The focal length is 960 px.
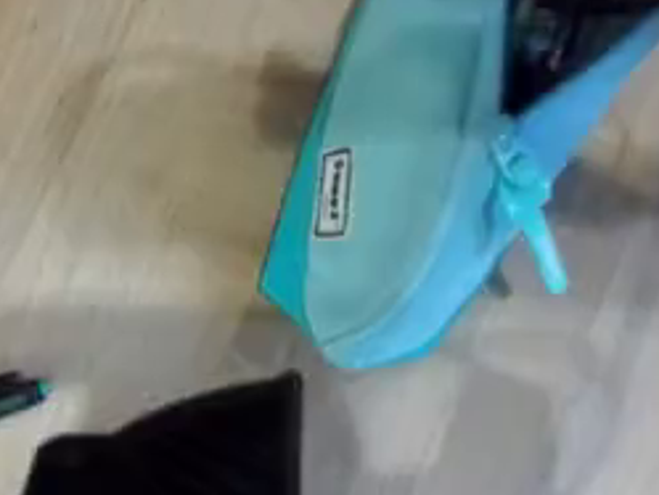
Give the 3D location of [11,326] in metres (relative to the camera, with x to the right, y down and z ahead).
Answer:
(-0.124, 0.031, 0.371)

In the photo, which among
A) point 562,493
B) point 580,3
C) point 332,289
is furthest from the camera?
point 562,493

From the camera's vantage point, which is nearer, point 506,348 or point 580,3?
point 580,3

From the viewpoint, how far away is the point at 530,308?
0.41 metres

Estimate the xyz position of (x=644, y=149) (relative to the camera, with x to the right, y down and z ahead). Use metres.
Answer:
(0.137, -0.042, 0.430)

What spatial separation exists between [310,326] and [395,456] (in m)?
0.08

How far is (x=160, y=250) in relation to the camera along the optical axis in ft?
1.27

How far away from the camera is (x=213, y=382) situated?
0.38 m

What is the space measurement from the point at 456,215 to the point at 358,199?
3.9 cm

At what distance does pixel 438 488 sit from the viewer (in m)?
0.39

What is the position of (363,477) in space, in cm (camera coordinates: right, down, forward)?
(1.4, 9.3, 38.4)

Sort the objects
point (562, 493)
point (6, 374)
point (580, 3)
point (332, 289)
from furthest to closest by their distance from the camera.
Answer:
point (562, 493) > point (6, 374) > point (332, 289) > point (580, 3)

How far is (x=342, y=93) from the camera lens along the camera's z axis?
1.200 ft

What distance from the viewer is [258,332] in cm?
38.7

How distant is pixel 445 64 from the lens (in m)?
0.34

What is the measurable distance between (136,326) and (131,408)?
0.107 ft

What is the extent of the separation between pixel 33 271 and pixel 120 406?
0.06m

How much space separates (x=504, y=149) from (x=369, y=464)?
0.14m

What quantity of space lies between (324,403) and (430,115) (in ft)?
0.41

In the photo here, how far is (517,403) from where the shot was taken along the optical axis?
15.75 inches

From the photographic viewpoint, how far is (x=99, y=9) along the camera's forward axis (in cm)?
39.9

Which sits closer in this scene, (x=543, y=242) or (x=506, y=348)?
(x=543, y=242)

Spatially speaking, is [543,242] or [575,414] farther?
[575,414]
